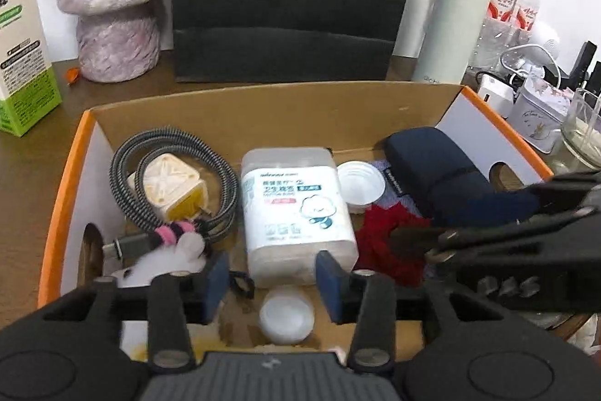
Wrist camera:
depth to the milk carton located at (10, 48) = 0.236 metres.
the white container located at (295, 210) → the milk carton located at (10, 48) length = 0.298 metres.
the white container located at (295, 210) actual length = 0.088 metres.
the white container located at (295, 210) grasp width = 0.060 metres.
